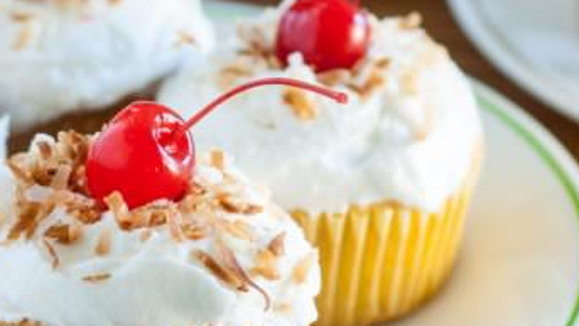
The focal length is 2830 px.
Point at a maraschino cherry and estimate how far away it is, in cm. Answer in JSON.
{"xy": [161, 146], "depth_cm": 55.0}
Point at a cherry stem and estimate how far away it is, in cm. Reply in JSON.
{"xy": [264, 85], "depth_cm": 59.7}
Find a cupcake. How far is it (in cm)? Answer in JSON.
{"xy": [353, 151], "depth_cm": 60.6}
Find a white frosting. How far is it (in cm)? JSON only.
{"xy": [139, 274], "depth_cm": 53.6}
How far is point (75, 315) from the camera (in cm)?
54.0
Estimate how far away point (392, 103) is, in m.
0.61
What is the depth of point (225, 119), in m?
0.61
